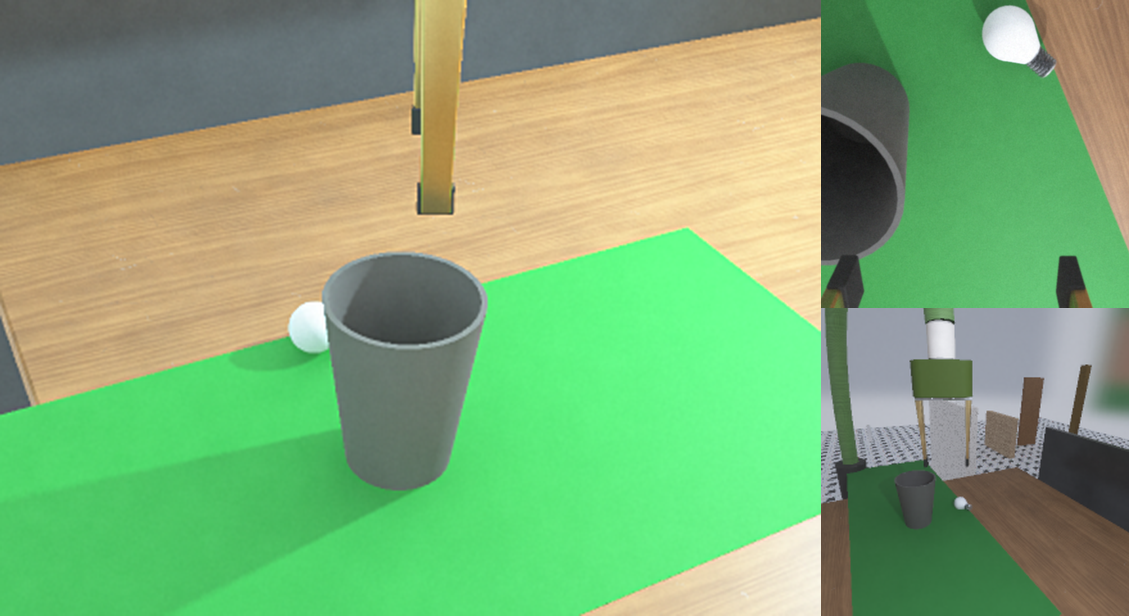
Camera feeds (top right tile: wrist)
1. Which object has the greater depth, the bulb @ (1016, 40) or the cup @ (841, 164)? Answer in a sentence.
The cup is the farther one.
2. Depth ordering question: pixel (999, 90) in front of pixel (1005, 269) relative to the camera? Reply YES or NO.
YES
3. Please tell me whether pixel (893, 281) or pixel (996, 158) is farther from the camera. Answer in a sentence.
Pixel (893, 281) is more distant.
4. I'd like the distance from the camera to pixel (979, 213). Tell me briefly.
Around 30.3 centimetres.
